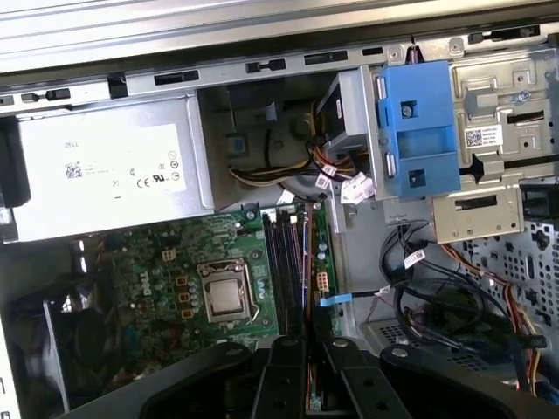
Operator: the blue drive bracket, width
[A] 3.2cm
[B] 2.2cm
[C] 1.6cm
[D] 4.5cm
Robot: D
Operator: Tell me how long the blue drive bracket is, end to end.
[A] 13.1cm
[B] 21.2cm
[C] 8.1cm
[D] 34.1cm
Robot: C
Operator: In this picture, how far from the camera is the blue drive bracket?
[A] 33.2cm
[B] 21.5cm
Robot: B
